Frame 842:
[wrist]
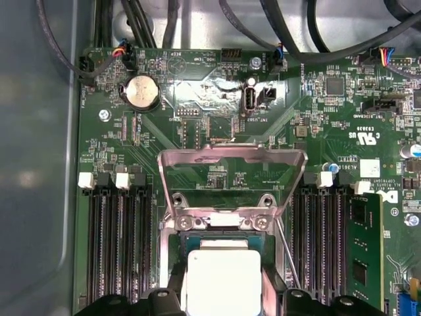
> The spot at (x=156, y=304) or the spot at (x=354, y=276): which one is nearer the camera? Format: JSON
{"result": "spot at (x=156, y=304)"}
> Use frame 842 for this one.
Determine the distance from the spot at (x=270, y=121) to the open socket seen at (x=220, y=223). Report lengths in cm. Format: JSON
{"result_cm": 7.2}
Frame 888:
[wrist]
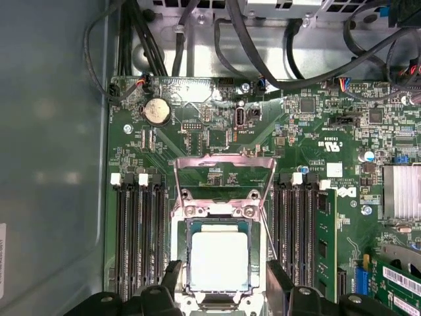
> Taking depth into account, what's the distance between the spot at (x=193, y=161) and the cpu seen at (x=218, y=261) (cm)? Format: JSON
{"result_cm": 8.0}
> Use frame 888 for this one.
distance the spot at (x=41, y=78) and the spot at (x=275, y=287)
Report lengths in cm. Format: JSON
{"result_cm": 15.8}
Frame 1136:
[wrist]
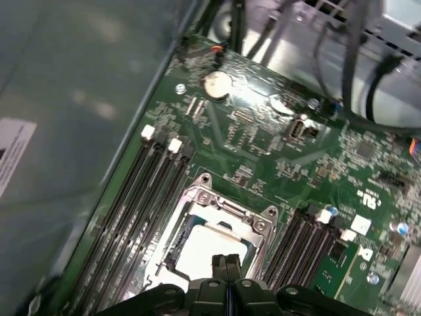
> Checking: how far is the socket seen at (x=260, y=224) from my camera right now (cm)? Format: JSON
{"result_cm": 19.1}
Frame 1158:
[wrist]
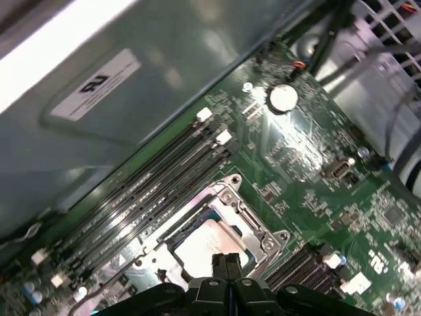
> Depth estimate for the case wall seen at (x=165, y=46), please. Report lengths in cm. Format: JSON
{"result_cm": 9.5}
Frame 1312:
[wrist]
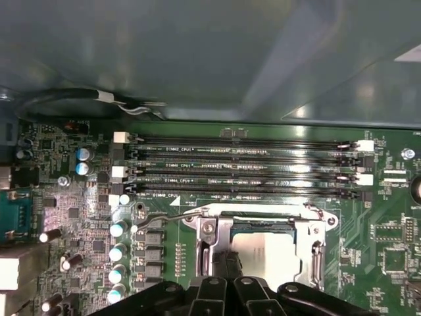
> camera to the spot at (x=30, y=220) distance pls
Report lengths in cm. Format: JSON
{"result_cm": 16.9}
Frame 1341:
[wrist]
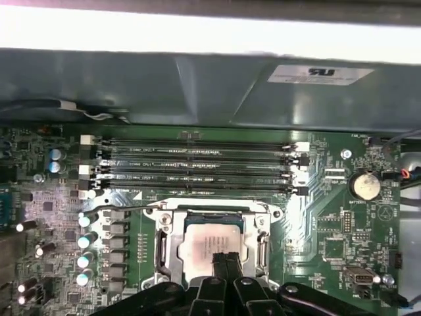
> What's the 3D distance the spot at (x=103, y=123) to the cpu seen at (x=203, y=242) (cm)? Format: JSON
{"result_cm": 11.3}
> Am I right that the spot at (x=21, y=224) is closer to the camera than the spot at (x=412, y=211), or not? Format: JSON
{"result": true}
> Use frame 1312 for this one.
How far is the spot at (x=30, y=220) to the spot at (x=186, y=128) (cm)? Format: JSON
{"result_cm": 11.8}
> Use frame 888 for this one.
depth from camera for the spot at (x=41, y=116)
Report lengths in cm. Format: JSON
{"result_cm": 13.0}
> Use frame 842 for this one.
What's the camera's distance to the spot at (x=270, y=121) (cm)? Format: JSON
{"result_cm": 16.8}
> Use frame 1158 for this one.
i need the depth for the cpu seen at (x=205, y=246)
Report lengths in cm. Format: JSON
{"result_cm": 18.8}
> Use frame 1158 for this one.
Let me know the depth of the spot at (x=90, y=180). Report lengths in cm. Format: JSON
{"result_cm": 18.7}
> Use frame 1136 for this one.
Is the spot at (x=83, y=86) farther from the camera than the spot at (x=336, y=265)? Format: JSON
{"result": false}
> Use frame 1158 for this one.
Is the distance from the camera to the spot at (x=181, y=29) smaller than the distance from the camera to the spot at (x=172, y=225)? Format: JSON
{"result": true}
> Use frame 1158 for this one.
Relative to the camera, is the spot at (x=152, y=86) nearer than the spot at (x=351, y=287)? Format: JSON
{"result": true}
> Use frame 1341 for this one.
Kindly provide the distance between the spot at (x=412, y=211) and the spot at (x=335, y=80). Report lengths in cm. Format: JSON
{"result_cm": 19.4}
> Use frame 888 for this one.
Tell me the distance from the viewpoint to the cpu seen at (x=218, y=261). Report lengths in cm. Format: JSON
{"result_cm": 20.2}
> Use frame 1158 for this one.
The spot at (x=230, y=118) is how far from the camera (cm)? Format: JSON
{"result_cm": 19.8}
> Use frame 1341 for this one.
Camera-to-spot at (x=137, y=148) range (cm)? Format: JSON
{"result_cm": 19.4}
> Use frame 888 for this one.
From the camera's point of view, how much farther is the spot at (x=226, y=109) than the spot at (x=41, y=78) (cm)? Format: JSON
{"result_cm": 8.6}
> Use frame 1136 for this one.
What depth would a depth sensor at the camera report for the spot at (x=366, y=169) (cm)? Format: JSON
{"result_cm": 20.1}
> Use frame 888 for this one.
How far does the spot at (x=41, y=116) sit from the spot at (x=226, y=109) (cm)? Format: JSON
{"result_cm": 13.3}
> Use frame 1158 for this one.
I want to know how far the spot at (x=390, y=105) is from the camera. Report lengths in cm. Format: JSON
{"result_cm": 21.5}
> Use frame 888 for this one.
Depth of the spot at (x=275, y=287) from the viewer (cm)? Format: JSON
{"result_cm": 12.9}
